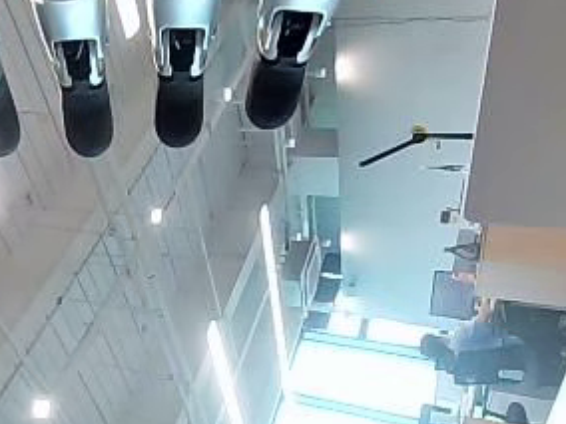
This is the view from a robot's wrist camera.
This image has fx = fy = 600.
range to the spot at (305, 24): 0.14 metres
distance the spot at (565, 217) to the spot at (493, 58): 0.45 metres
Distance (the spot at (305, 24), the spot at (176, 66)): 0.04 metres
